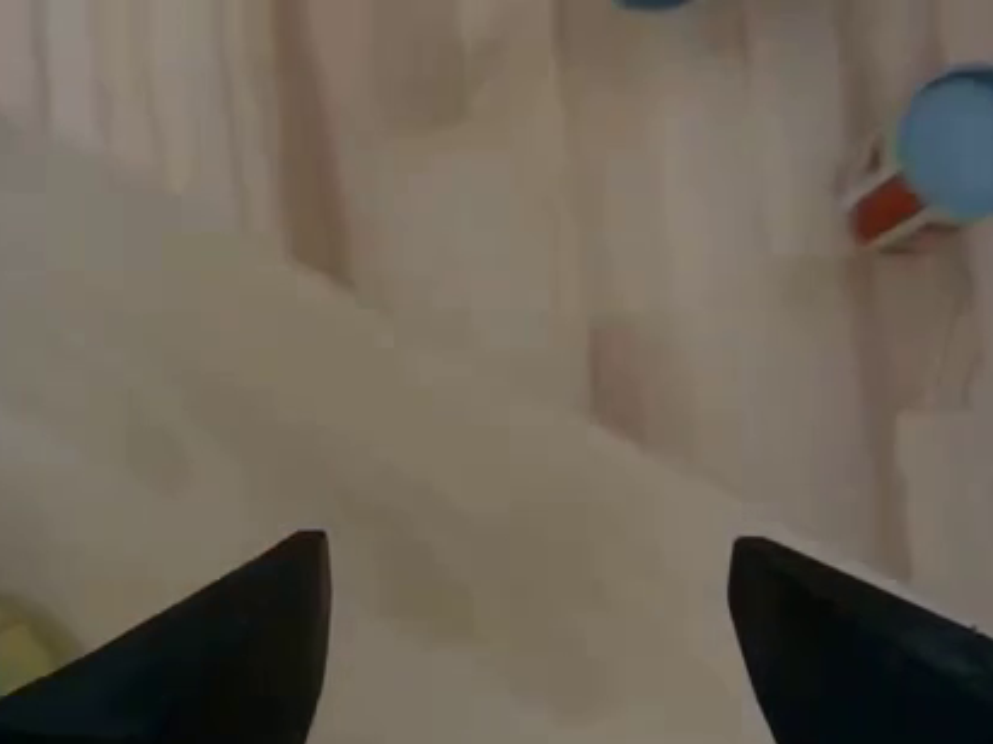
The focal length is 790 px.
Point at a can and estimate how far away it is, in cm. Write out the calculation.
Pixel: (941, 172)
Opposite edges: (918, 91), (966, 223)
Span in pixels = √((966 − 918)² + (223 − 91)²) = 140 px
Real span ≈ 5.8 cm
Distance from the camera = focal length × real span / span in pixels = 790 × 5.8 / 140 = 32.7 cm
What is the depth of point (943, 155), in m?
0.323
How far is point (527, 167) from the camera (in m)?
0.376
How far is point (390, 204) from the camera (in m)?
0.376
